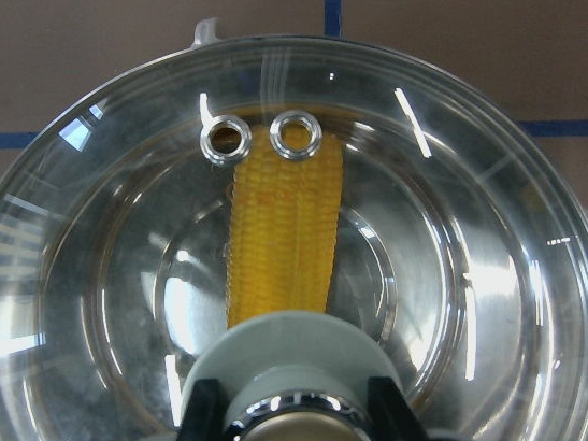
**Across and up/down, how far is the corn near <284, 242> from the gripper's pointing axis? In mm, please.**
1 right, 44 up

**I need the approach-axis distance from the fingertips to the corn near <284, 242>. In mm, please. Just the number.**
65

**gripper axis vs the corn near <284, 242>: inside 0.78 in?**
no

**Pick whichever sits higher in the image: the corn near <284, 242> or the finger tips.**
the corn near <284, 242>

